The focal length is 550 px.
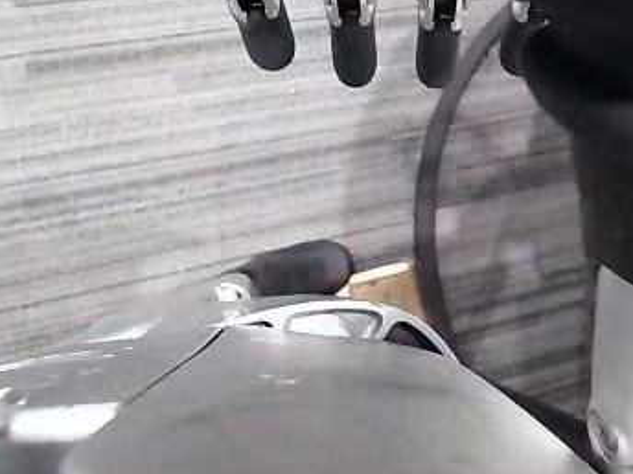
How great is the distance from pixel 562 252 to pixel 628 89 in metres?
0.605

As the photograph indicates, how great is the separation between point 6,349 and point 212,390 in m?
0.541

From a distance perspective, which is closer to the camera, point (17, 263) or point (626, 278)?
point (626, 278)

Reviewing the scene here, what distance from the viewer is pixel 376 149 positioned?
604 millimetres

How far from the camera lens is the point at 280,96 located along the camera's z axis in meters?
0.603

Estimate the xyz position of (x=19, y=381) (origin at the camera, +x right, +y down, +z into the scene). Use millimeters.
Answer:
(-62, 30, 133)

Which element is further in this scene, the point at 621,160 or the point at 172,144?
the point at 172,144

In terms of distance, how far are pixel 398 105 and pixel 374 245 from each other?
0.159 metres

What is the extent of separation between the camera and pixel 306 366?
122 mm

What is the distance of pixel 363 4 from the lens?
0.169 metres

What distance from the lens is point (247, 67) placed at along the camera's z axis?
60.3 cm

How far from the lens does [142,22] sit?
601 millimetres

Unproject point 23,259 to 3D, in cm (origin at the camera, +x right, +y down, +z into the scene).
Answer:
(-27.2, 2.0, 58.7)

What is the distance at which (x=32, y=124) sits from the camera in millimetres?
593

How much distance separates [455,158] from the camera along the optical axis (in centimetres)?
60.6

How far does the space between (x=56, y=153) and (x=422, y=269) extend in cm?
38.2

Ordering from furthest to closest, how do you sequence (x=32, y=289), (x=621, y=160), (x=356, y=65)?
(x=32, y=289), (x=356, y=65), (x=621, y=160)

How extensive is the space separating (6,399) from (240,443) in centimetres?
5.3

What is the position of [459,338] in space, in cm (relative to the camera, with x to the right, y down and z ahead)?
(15.5, 11.1, 59.2)

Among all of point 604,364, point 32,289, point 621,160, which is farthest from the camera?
point 32,289

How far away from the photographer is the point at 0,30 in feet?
1.957

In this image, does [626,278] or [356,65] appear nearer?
[626,278]

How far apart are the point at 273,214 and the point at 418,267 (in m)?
0.164
